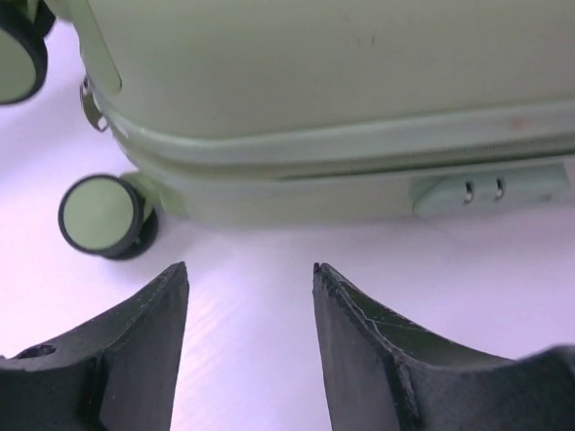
At full length, the green-faced black wheels measure close to 73mm.
The camera sees the small lock plate at a depth of 201mm.
The estimated depth of the green-faced black wheels from the camera is 266mm.
A grasp on one of the green-faced black wheels requires a jaw opening of about 50mm.
